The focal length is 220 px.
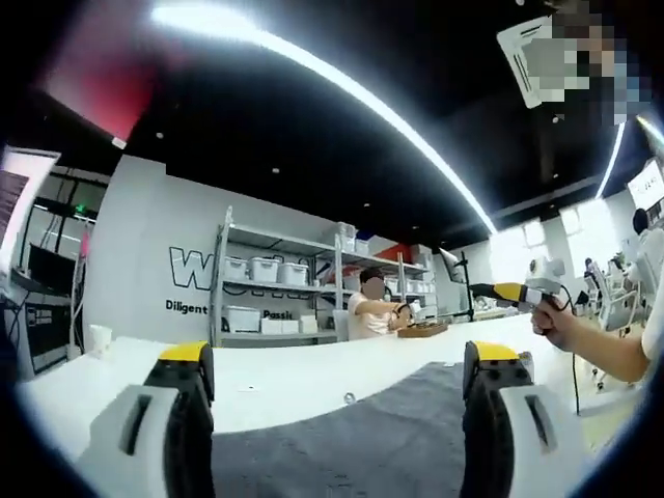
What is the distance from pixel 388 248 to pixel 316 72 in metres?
4.30

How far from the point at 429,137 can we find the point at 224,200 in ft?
9.40

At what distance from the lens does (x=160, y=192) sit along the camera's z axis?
213.0 cm

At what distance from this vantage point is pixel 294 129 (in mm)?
2063

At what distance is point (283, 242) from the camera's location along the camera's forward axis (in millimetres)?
2716

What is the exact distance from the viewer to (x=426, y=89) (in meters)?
1.61

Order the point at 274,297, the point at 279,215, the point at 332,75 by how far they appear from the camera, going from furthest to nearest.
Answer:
the point at 279,215, the point at 274,297, the point at 332,75

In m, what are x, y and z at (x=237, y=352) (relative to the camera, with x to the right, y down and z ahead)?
(-0.438, 0.459, 0.821)

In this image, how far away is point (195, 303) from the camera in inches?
86.87

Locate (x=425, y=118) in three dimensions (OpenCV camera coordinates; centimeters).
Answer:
(99.6, -144.0, 197.8)

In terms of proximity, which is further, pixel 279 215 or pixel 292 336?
pixel 279 215

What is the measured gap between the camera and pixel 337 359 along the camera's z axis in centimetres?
79.3

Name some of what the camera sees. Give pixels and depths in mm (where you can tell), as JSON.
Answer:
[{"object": "white bench", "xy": [311, 374], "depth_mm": 579}, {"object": "grey towel", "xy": [362, 441]}]

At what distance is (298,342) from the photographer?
2908 millimetres

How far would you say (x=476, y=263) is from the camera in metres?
5.04

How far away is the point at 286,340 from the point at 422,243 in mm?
4229

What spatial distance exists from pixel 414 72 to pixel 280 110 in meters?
1.34

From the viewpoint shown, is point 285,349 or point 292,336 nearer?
point 285,349
